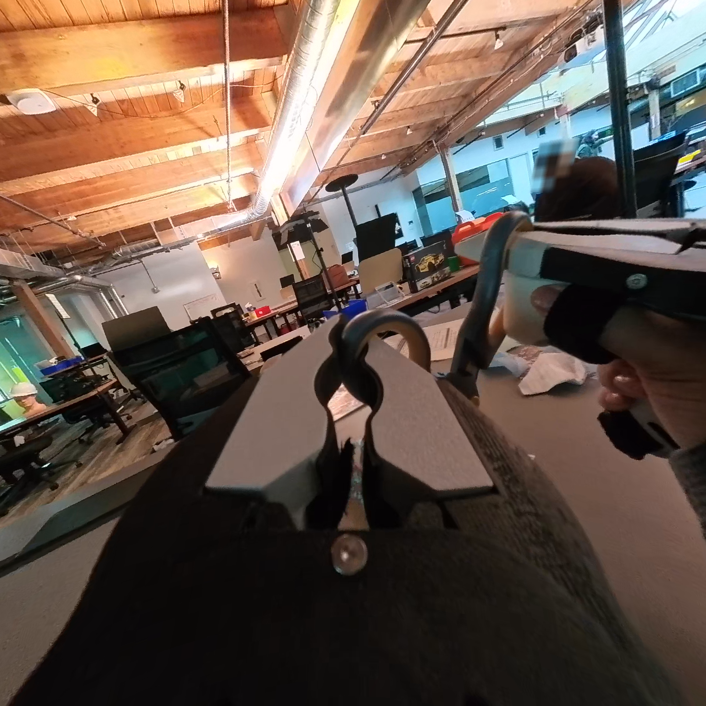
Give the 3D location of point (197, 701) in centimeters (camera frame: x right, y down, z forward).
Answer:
(-1.9, 4.3, 3.7)

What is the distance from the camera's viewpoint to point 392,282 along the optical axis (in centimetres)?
208.4

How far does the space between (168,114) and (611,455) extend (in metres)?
5.14

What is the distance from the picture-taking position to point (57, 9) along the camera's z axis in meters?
2.20

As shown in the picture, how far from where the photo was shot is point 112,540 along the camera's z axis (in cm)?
5.6

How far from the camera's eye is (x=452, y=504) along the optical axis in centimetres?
6.2

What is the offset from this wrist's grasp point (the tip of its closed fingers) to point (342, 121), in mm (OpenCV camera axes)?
(-130, -2859, 3526)

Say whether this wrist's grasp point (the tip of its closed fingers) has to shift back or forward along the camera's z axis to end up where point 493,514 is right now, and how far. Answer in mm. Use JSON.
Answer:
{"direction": "back", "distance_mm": 92}

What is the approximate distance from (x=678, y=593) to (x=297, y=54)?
11.499 feet

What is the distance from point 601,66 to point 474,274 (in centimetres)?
578.6

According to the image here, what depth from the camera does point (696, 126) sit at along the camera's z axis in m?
3.42

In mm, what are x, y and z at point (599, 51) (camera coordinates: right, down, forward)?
(3614, -4429, 4348)

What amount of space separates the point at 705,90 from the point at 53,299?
9.65 meters

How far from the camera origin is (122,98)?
321.0 cm

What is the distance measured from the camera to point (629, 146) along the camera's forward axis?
3.642ft

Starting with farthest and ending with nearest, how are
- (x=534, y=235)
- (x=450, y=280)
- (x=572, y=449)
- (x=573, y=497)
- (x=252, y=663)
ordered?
(x=450, y=280)
(x=572, y=449)
(x=573, y=497)
(x=534, y=235)
(x=252, y=663)

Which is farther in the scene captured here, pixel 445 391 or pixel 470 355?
pixel 470 355

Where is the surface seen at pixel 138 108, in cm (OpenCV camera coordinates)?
(-248.5, -282.5, 342.4)

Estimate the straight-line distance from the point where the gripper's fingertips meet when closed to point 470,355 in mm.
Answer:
72

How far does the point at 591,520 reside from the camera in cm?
19.2

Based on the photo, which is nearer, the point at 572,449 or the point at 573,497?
the point at 573,497

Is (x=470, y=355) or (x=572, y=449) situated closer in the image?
(x=470, y=355)

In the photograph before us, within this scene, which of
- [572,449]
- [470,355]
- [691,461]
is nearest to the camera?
[691,461]

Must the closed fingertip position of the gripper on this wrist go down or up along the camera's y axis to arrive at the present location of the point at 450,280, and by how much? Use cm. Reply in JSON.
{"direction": "up", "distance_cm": 49.6}

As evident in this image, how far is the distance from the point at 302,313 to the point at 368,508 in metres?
3.96

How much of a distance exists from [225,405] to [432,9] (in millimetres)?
5192

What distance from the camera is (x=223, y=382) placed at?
126.4cm
